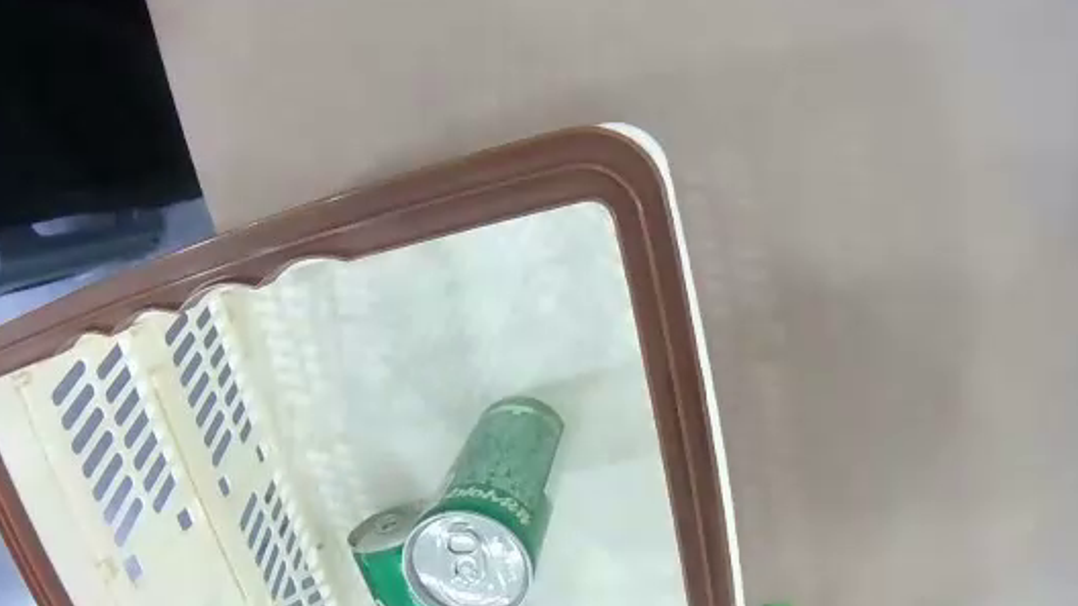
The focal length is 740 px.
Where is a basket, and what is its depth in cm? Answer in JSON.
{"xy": [180, 431], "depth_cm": 34.6}
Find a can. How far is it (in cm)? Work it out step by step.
Pixel: (474, 543)
Endpoints: (444, 485), (545, 535)
Size in the image = sqrt((545 - 444)^2 + (535 - 485)^2) = 113 px
Actual size ≈ 4.6 cm
Depth = focal length * actual size / size in the image = 740 * 4.6 / 113 = 30.1 cm
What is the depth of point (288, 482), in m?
0.43
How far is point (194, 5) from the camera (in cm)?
34.7
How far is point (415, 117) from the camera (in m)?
0.35
